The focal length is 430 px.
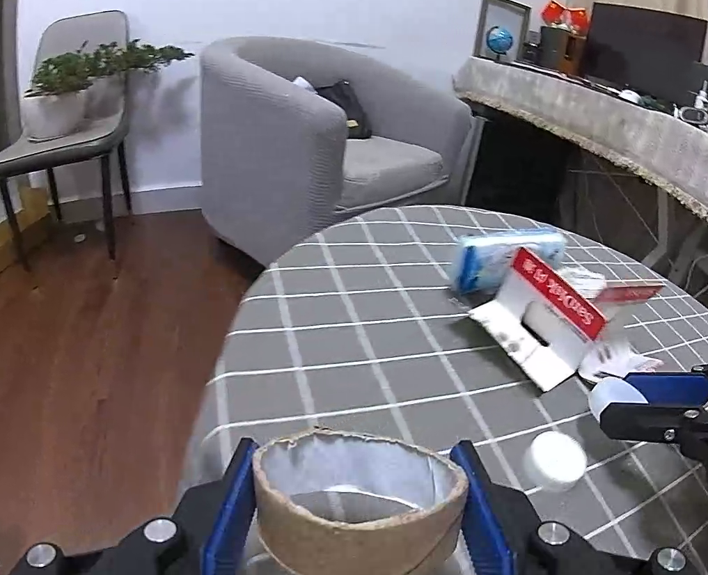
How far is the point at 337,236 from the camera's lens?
348 mm

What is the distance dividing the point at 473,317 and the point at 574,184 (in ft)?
5.515

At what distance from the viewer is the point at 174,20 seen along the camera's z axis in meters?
1.199

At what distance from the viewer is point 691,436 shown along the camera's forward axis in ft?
0.417

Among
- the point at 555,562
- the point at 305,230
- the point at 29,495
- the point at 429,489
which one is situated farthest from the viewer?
the point at 305,230

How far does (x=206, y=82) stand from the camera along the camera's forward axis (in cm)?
98.7

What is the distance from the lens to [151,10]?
3.767 feet

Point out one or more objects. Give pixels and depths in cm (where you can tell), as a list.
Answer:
- bench [331,325]: 25.2 cm
- cardboard tube [358,516]

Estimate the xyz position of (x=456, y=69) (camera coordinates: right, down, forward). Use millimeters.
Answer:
(417, -919, 1583)

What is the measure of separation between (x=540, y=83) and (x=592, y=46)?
0.575 metres

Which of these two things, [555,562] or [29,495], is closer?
[555,562]

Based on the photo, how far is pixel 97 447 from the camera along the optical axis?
68.6cm

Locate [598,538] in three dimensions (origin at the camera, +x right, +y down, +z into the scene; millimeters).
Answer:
(111, 109, 145)

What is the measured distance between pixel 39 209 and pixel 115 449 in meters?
1.146

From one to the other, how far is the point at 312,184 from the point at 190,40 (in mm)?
915

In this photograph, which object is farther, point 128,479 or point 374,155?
point 374,155

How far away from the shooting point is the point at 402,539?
0.083m

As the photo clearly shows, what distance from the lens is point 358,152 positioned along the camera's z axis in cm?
115.8
